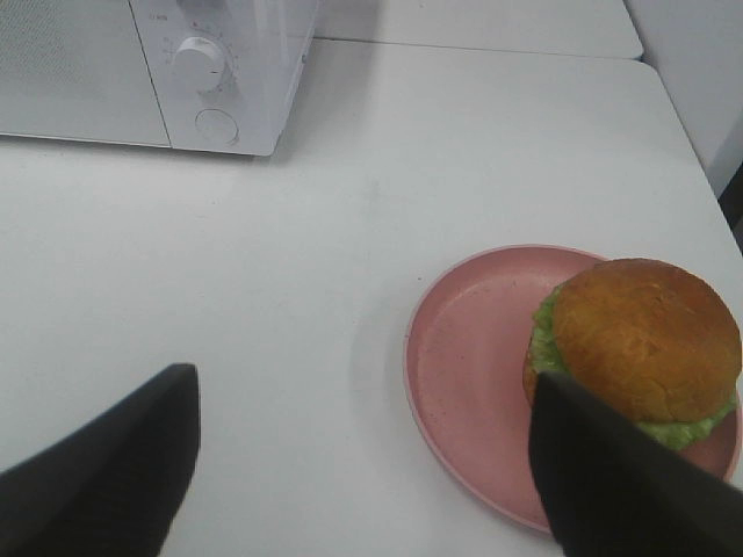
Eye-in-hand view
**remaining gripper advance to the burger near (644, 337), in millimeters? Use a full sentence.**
In the pointing direction, the distance still to close between the jaws and the burger near (644, 337) is 163 millimeters.

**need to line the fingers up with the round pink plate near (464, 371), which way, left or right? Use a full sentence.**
The side of the gripper that the round pink plate near (464, 371) is on is the right.

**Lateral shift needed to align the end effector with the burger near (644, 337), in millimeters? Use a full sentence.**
In the left-right direction, the burger near (644, 337) is displaced from the claw by 144 millimeters to the right.

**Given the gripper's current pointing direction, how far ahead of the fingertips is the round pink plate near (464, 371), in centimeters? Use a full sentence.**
For the fingertips to be even with the round pink plate near (464, 371), the arm must advance 23.7 centimeters.

